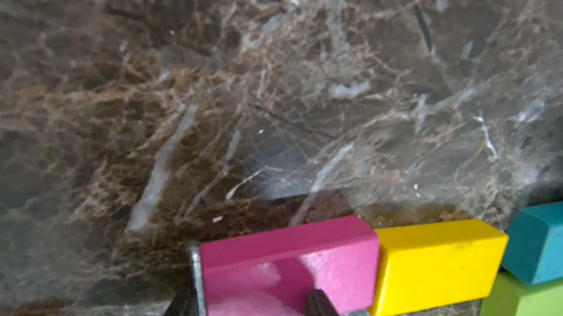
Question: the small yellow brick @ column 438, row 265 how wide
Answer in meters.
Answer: 0.032 m

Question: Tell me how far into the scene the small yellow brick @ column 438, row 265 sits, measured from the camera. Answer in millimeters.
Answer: 109 mm

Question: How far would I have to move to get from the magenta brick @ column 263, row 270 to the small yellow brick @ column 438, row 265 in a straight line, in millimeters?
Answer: 72 mm

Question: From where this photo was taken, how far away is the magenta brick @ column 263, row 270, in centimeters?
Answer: 8.8 cm

